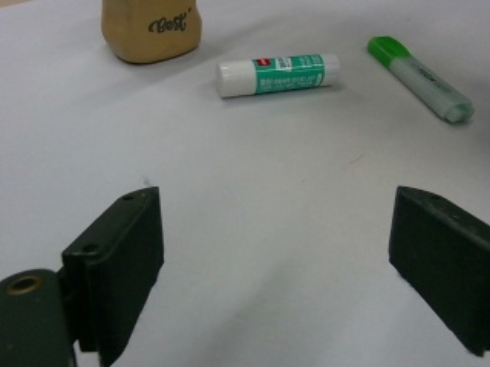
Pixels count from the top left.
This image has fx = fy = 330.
From the image, the width of the green-capped highlighter is estimated at 0.9 inches.
The distance between the lens and the green-capped highlighter is 10.8 inches.
